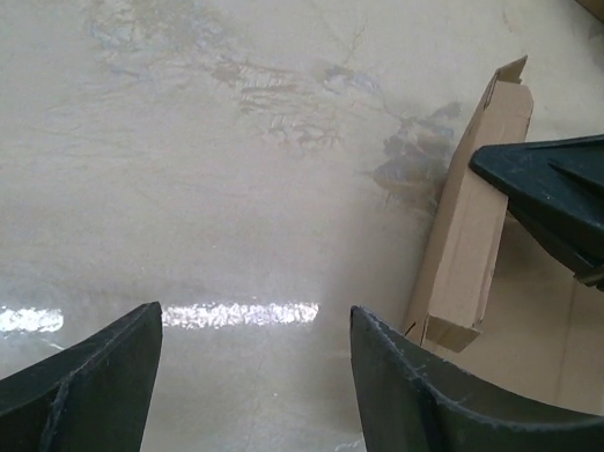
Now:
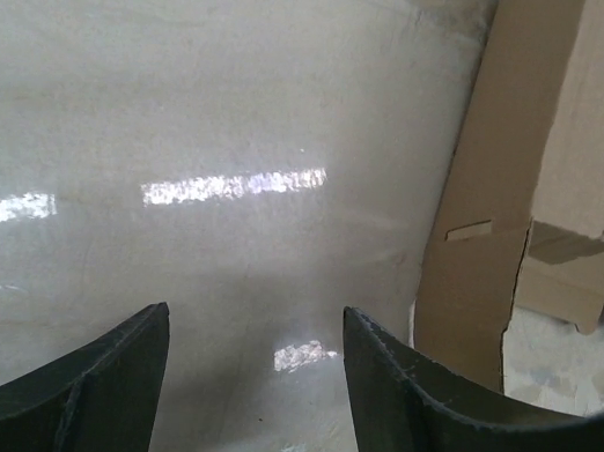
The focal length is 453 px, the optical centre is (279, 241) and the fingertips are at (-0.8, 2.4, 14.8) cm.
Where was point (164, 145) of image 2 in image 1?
[213, 270]
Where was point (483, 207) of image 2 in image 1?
[415, 316]
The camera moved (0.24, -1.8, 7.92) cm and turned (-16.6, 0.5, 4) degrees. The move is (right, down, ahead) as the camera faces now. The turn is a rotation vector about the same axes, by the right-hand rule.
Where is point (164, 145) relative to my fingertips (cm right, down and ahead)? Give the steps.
In image 1: (213, 270)
Lens distortion: small
Without the rotation = (213, 270) rotated by (16.6, -0.5, -4) degrees = (205, 142)
Disparity in x = 205 - 164 = 41 px
Pixels from centre = 205 - 279 = -74 px
Depth = (focal length * move right - pixels from centre * move ahead) / disparity = (453 * 0.24 - (-74) * 7.92) / 41 = (108.72 - (-586.08)) / 41 = 694.8 / 41 = 16.9 cm
Right of the camera = (x - centre x) * depth / focal length = (164 - 279) * 16.9 / 453 = -4.3 cm
Down from the camera = (y - centre y) * depth / focal length = (145 - 241) * 16.9 / 453 = -3.6 cm
From the fingertips = (right, down, depth) - fingertips = (-4.3, -3.6, 16.9) - (-0.8, 2.4, 14.8) = (-3.5, -6.0, 2.1) cm
Would the fingertips close on that exact spot? no
